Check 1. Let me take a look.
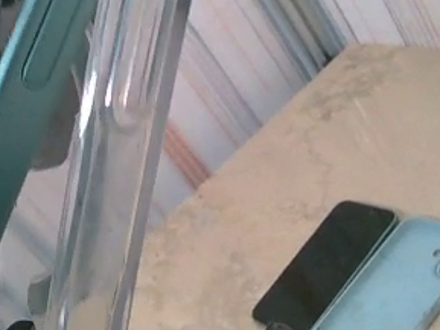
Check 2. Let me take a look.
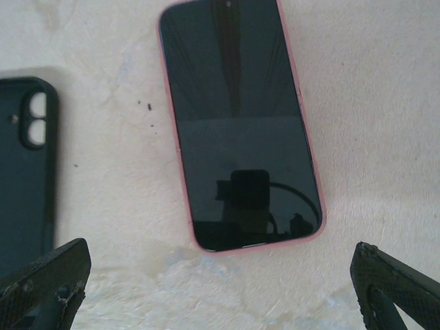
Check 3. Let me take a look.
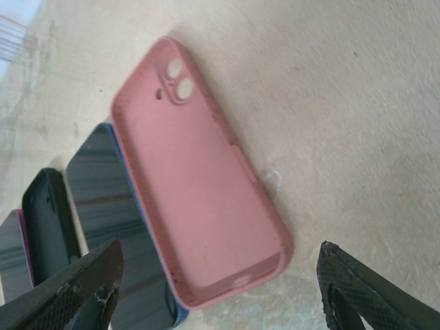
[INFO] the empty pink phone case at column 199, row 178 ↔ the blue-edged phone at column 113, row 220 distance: 7.9 centimeters
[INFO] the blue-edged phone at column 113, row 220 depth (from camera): 19.2 centimeters
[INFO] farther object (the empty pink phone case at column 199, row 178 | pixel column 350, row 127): the empty pink phone case at column 199, row 178
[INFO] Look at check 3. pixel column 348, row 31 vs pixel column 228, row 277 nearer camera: pixel column 348, row 31
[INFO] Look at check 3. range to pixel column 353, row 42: 11.4 centimeters
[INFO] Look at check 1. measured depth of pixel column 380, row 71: 75.3 centimeters
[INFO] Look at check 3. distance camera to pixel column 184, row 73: 17.0 centimeters
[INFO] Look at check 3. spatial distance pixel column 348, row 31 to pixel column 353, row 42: 0.6 centimeters
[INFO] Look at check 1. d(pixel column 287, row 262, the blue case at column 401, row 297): 12.9 centimeters
